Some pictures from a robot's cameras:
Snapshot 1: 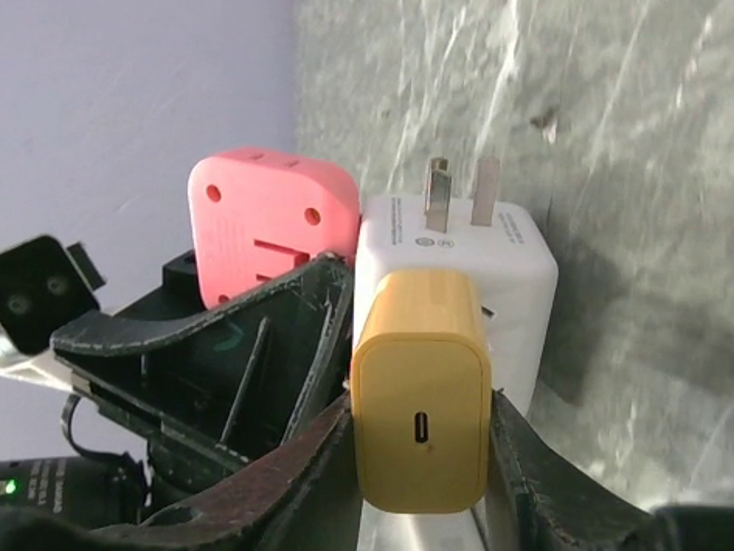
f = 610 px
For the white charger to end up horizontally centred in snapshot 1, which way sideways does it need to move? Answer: Left.
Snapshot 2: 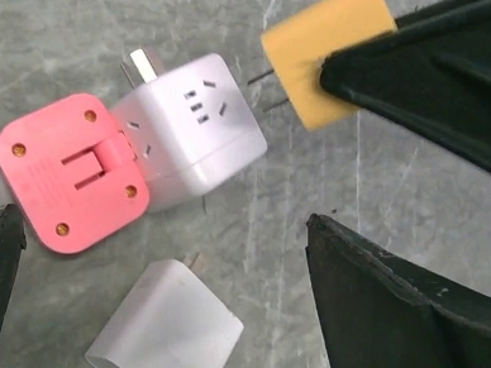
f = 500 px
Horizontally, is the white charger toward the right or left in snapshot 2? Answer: Left.
